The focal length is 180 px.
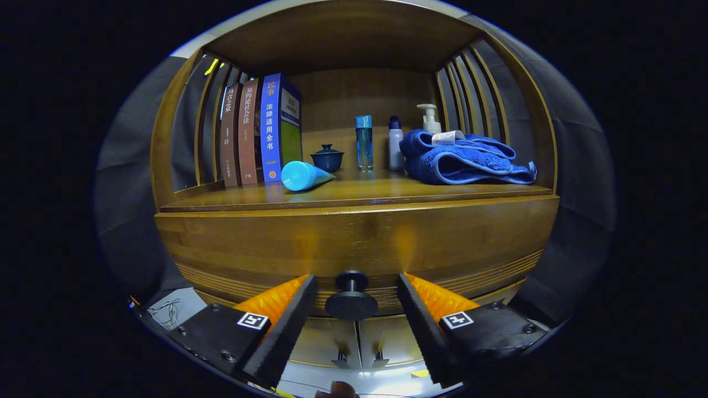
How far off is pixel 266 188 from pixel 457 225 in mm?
229

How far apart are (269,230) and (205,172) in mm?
254

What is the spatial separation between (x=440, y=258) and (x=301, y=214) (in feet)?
0.385

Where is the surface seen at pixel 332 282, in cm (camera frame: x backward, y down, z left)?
(-13.8, 7.3, 2.2)

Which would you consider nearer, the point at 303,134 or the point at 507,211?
the point at 507,211

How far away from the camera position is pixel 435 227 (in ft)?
0.417

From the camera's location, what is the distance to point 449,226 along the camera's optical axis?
12.7 cm

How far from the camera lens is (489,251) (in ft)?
0.447

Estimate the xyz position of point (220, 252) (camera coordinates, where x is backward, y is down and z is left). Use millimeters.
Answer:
(-130, 50, 131)

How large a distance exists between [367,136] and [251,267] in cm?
33.9

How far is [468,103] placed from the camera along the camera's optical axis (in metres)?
0.275

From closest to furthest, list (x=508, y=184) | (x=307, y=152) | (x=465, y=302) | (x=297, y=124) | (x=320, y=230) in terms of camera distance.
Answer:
1. (x=465, y=302)
2. (x=320, y=230)
3. (x=508, y=184)
4. (x=297, y=124)
5. (x=307, y=152)

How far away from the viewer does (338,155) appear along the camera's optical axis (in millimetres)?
361

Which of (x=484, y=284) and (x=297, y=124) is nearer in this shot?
(x=484, y=284)

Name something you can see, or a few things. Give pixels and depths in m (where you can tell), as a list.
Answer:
- pump bottle (429, 116): 0.345 m
- light blue tube (304, 176): 0.165 m
- folded blue towel (464, 160): 0.166 m
- white bottle (395, 143)
- wooden cabinet (166, 132)
- countertop (354, 193)

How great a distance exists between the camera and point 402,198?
0.437 feet

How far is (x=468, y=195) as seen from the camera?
0.441 ft

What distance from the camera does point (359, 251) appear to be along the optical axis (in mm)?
130
